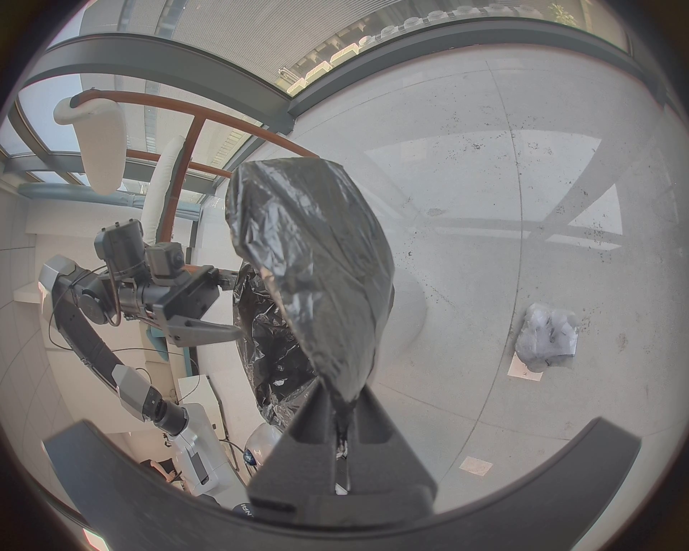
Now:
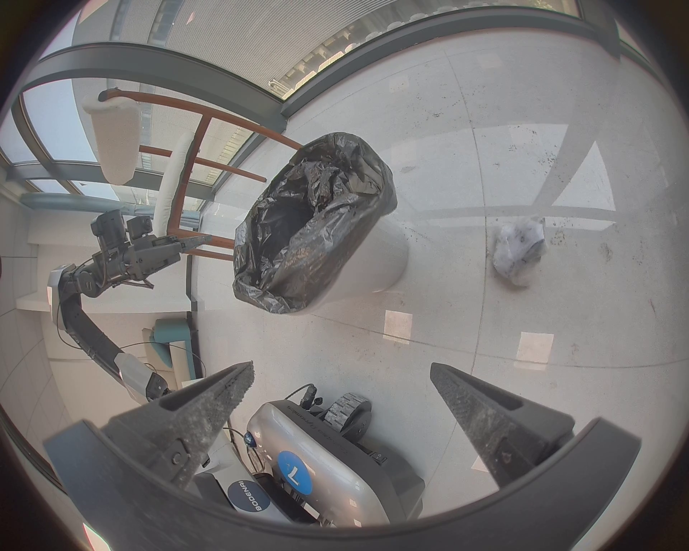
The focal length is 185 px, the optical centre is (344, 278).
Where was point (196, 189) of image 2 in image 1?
[197, 183]
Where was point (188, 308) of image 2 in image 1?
hidden
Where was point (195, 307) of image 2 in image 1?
hidden
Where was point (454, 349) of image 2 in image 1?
[457, 414]
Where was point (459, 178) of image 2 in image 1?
[496, 237]
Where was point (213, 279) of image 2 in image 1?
hidden
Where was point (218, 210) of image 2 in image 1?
[218, 203]
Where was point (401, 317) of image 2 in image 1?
[409, 376]
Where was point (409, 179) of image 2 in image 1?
[437, 225]
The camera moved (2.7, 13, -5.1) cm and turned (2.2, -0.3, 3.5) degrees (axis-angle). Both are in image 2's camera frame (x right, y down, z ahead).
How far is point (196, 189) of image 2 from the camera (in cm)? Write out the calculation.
Match in image 1: (197, 183)
Lens distortion: too large to triangulate
Depth by eye ≈ 154.0 cm
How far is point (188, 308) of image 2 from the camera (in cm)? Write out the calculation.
Match in image 1: hidden, so can't triangulate
Depth by eye ≈ 216.4 cm
